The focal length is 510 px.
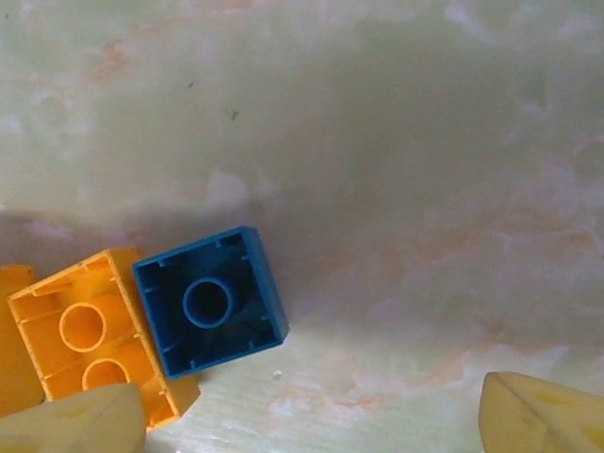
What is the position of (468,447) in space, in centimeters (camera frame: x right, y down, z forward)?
(4.8, 6.3, 14.8)

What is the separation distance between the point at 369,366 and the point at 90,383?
77mm

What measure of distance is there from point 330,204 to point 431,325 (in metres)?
0.046

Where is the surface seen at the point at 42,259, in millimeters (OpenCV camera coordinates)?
(-82, 10, 160)

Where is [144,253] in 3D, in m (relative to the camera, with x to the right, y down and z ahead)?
(-0.049, 0.008, 0.157)

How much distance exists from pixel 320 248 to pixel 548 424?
0.291 ft

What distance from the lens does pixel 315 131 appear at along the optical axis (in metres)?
0.152

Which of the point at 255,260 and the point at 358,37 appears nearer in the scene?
the point at 255,260

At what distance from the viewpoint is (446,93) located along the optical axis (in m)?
0.149

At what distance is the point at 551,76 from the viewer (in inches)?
5.76

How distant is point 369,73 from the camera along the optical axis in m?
0.151

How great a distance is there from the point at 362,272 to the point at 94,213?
8.5 centimetres

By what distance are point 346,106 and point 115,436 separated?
0.351 feet

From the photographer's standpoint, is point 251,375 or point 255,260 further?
point 251,375

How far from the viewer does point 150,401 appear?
5.34 inches

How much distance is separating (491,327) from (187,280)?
0.289 feet

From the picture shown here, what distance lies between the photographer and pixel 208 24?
155mm

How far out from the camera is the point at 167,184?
0.512ft

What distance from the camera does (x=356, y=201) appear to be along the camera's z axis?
15.1cm

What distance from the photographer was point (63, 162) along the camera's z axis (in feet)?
0.522
